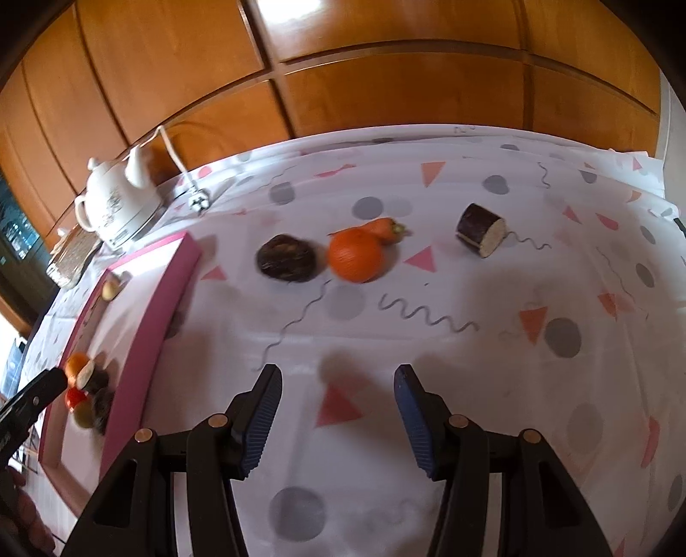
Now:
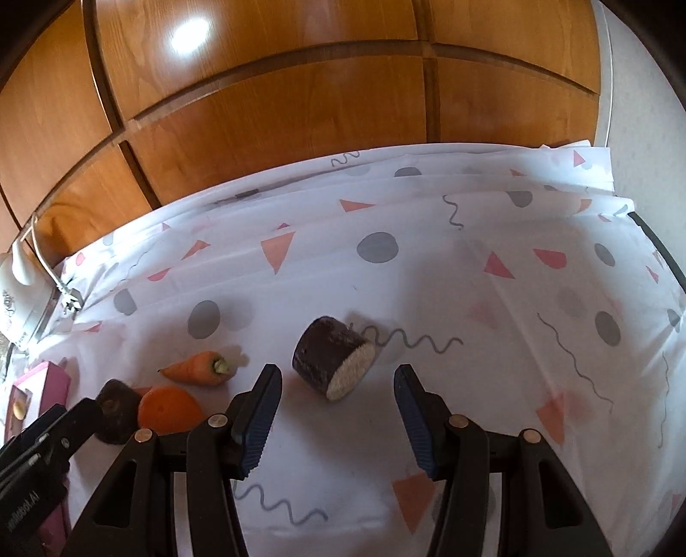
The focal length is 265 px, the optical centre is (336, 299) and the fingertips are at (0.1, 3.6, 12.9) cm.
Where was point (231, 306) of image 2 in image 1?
[392, 202]
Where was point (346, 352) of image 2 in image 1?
[492, 220]
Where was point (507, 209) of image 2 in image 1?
[579, 182]
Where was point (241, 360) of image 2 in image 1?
[406, 233]
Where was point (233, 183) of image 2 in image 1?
[370, 129]
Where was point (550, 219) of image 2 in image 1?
[609, 199]
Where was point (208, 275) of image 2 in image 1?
[372, 179]
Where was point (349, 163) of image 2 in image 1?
[467, 133]
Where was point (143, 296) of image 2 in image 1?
[305, 189]
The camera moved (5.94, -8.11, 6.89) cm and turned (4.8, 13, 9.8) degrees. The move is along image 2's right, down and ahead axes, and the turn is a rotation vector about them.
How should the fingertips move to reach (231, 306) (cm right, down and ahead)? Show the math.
In image 1: (392, 202)
Lens distortion: too large to triangulate
Depth ≈ 18.2 cm
Right of the camera ≈ -7.6 cm
Down from the camera ≈ 0.5 cm
From the fingertips = (right, down, depth) - fingertips = (-7.6, 0.5, 18.2) - (0.1, 3.6, 12.9) = (-7.7, -3.1, 5.3) cm
Would the fingertips close on that exact spot? no
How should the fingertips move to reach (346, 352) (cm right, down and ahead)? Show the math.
In image 1: (492, 220)
Lens distortion: too large to triangulate
Depth ≈ 11.4 cm
Right of the camera = (x - centre x) * depth / focal length = (346 - 336) * 11.4 / 265 = 0.4 cm
Down from the camera = (y - centre y) * depth / focal length = (352 - 299) * 11.4 / 265 = 2.3 cm
From the fingertips = (right, down, depth) - fingertips = (0.4, 2.3, 11.4) - (0.1, 3.6, 12.9) = (0.3, -1.3, -1.5) cm
Would the fingertips close on that exact spot? maybe
